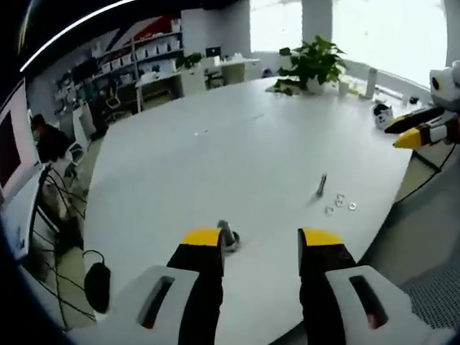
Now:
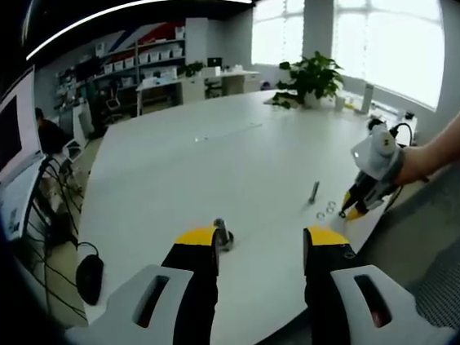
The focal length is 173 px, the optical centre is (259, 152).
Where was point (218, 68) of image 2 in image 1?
[217, 58]
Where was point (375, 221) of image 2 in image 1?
[385, 214]
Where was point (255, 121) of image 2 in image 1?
[257, 110]
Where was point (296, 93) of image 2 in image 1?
[298, 79]
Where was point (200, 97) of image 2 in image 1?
[200, 88]
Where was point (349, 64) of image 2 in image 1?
[351, 49]
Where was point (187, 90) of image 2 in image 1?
[187, 82]
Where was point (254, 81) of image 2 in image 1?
[255, 68]
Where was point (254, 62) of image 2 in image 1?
[253, 50]
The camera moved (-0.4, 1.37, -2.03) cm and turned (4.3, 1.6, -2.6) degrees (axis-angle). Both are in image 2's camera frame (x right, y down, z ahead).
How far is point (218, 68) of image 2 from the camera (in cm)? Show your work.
Same point in image 1: (217, 58)
Lens distortion: too large to triangulate
Depth by eye ≈ 284.8 cm
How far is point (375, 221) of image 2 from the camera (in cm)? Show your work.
Same point in image 1: (385, 214)
Lens distortion: too large to triangulate
Depth by eye ≈ 30.8 cm
